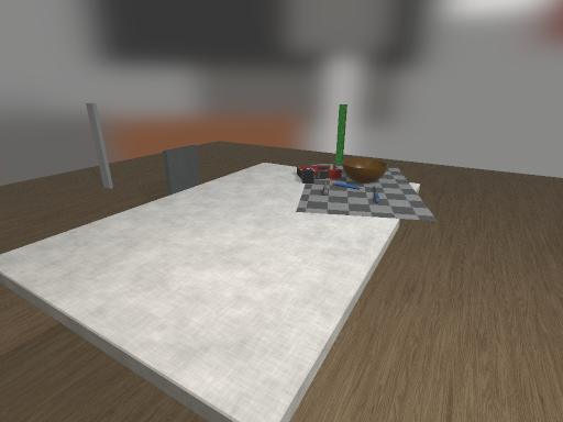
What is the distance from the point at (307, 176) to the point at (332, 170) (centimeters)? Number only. 11.4
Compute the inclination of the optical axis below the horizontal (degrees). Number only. 22
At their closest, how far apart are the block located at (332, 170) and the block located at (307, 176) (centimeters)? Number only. 1.2
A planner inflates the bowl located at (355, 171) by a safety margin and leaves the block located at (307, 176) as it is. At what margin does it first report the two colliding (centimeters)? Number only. 10.3
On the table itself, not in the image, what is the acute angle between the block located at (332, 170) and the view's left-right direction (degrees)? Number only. 11
